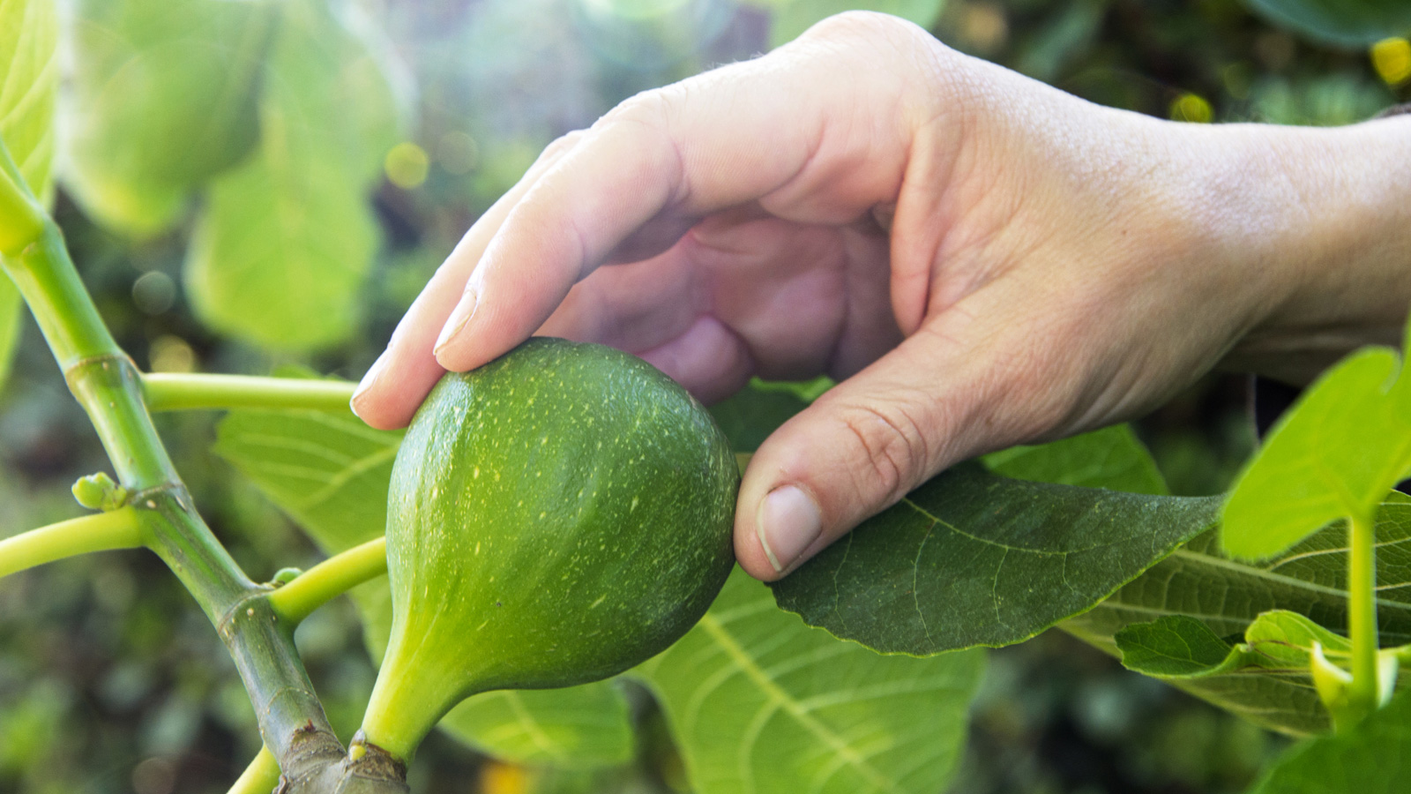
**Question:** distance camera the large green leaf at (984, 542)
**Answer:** 24.6 centimetres

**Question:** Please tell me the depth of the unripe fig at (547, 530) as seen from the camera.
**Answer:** 22.3 centimetres

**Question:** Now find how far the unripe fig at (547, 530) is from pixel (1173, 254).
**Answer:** 16.2 centimetres

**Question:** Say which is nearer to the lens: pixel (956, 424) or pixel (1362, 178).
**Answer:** pixel (956, 424)

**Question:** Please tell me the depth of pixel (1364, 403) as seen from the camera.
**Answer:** 16.4 centimetres

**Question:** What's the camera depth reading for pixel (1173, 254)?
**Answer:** 29.7 centimetres

